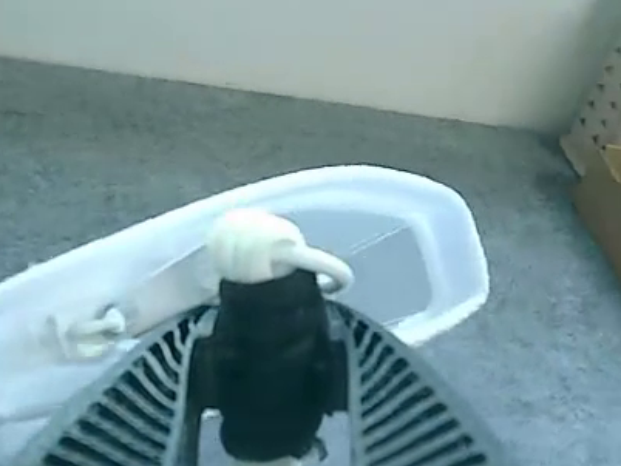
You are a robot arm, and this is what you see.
(1) how far away is the point at (342, 60) from the camera in this shot
a) 42.6 inches
b) 21.3 inches
Solution: b
(2) What's the camera depth reading for the point at (484, 304)?
a) 9.1 inches
b) 16.5 inches
Solution: b
(3) From where this photo was taken, how far away is the point at (255, 57)?
a) 4.7 inches
b) 20.9 inches
c) 44.0 inches
d) 10.0 inches
Solution: b
